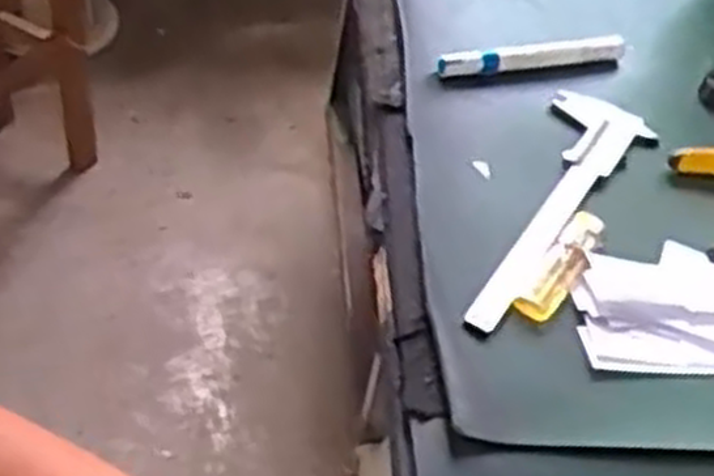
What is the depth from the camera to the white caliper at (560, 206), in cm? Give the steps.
Edges: (641, 118), (464, 324)
Actual size across the line of sight ≈ 16.8 cm
Size in the image = sqrt((641 - 464)^2 + (324 - 118)^2) = 272 px
Focal length ≈ 1030 px
Distance = focal length * actual size / size in the image = 1030 * 16.8 / 272 = 63.6 cm
